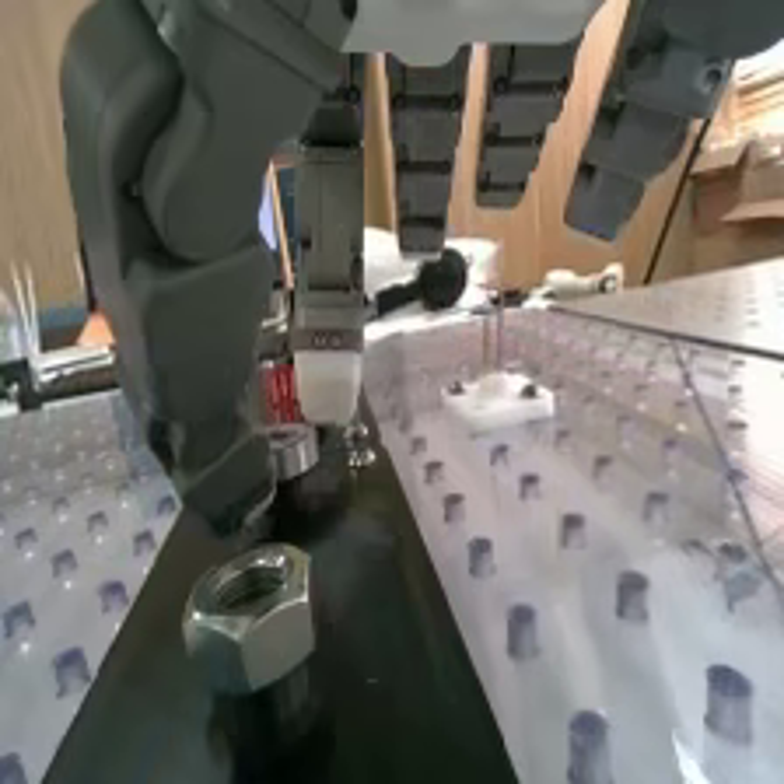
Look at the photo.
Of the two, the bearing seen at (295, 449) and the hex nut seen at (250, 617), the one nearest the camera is the hex nut.
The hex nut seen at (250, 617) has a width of 1.9 centimetres.
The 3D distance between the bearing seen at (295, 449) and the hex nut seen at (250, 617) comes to 6.6 centimetres.
